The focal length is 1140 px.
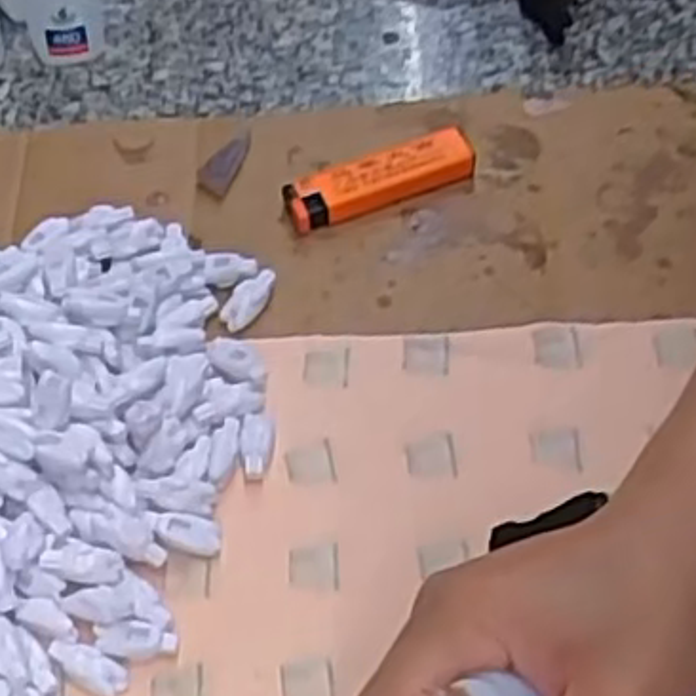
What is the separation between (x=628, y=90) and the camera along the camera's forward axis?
529 mm

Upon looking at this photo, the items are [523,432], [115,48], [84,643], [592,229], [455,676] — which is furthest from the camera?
[115,48]

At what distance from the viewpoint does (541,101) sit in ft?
1.724

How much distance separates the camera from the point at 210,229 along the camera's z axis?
19.45 inches

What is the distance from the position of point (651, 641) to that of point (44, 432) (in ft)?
0.714

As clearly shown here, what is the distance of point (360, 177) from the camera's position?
19.08 inches

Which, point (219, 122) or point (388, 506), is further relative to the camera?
point (219, 122)

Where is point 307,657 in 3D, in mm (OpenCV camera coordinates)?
(-14, 104, 377)

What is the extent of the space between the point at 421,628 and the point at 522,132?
284mm

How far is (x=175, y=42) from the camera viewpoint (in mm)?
571

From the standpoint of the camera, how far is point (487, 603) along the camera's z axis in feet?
0.944

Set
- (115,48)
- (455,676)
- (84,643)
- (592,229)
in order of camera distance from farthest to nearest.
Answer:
(115,48), (592,229), (84,643), (455,676)

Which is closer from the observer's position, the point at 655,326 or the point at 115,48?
the point at 655,326

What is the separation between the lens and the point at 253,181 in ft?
1.655

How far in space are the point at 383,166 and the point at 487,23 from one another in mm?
117

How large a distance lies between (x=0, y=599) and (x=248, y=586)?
3.37 inches

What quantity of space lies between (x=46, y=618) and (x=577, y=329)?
0.742ft

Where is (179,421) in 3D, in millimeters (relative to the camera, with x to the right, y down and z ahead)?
(-62, 27, 421)

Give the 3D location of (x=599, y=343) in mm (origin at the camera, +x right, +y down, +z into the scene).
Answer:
(95, -1, 448)

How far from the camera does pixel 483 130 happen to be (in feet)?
1.693

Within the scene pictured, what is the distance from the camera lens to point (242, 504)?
1.361ft

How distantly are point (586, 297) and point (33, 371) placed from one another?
8.49 inches
